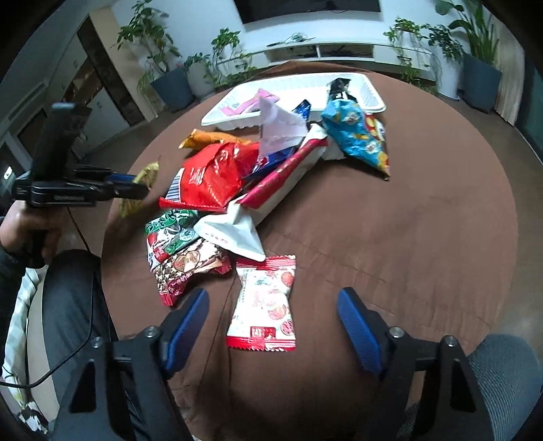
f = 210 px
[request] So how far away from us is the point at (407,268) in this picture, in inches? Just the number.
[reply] 5.0
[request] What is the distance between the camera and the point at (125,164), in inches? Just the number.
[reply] 67.4
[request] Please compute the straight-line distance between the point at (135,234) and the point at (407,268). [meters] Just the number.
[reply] 0.292
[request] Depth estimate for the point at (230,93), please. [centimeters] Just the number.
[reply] 34.1
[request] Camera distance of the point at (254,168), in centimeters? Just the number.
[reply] 20.1
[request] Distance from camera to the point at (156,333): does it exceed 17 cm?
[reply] No
